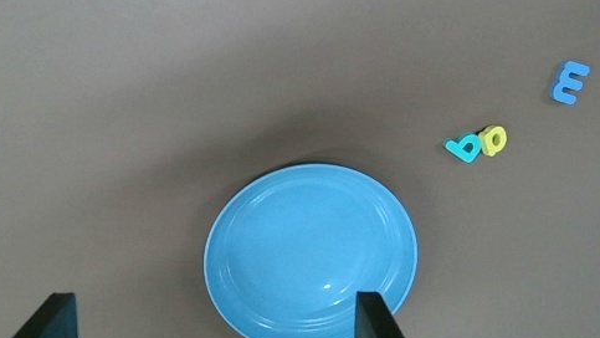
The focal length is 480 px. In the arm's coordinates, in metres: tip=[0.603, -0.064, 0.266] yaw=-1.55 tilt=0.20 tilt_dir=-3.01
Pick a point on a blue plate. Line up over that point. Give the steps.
Blue plate: pixel (311, 235)
Where the gripper would land: (227, 105)
Gap right in the image ≈ 0.074 m
Gap up in the image ≈ -0.127 m
Image right, in the arm's axes = (cos(yaw), sin(yaw)) = (cos(-1.55), sin(-1.55)) = (0.021, -1.000)
Image up, in the arm's axes = (-sin(yaw), cos(yaw)) = (1.000, 0.021)
Move = gap right · image right + gap up · image up = 0.074 · (0.021, -1.000) + (-0.127) · (1.000, 0.021) = (-0.125, -0.077) m
Goal = tip + move = (0.603, -0.064) + (-0.125, -0.077) = (0.478, -0.141) m
Distance to move = √((-0.125)² + (-0.077)²) = 0.147 m
Lined up before the move (within 0.02 m)? 0.147 ≥ 0.02, so no
